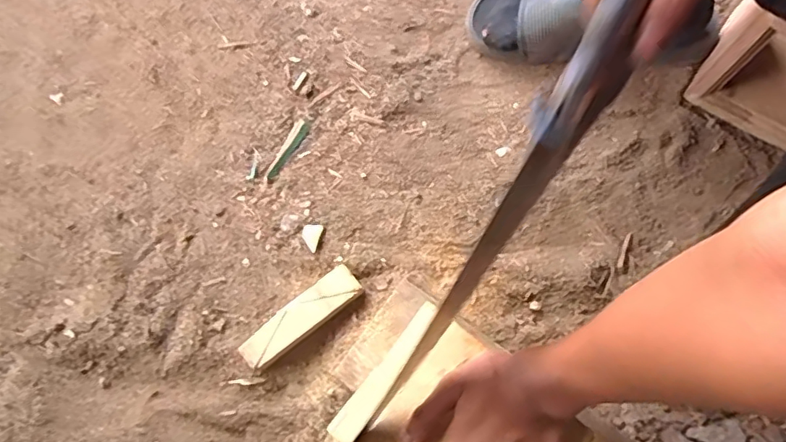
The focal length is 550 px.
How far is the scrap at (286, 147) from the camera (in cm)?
58.9
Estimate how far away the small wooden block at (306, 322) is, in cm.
52.5
